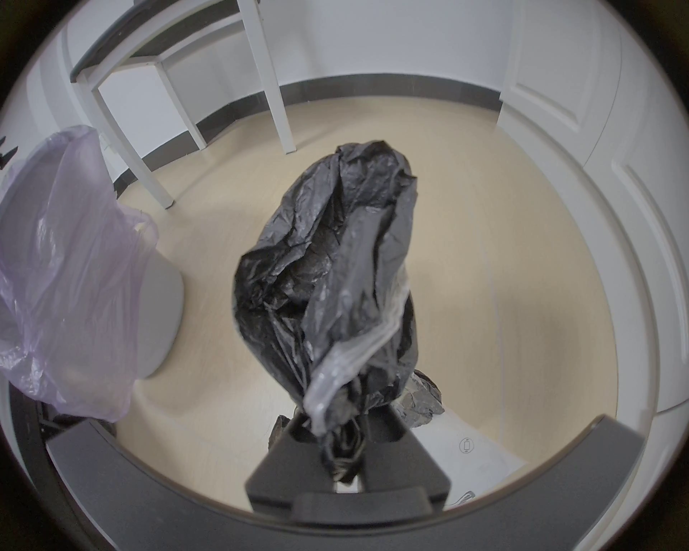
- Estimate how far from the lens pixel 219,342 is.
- Roughly 174 millimeters.
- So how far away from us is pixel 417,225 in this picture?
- About 215 millimeters from the camera.
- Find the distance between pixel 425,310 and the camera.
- About 166 millimeters from the camera.
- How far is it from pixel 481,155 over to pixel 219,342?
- The distance is about 543 millimeters.
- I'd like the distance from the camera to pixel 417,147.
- 306 millimeters or so.
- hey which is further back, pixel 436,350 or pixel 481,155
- It's pixel 481,155.
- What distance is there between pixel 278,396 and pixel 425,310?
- I get 157 millimeters.
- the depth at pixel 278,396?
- Close to 143 millimeters.
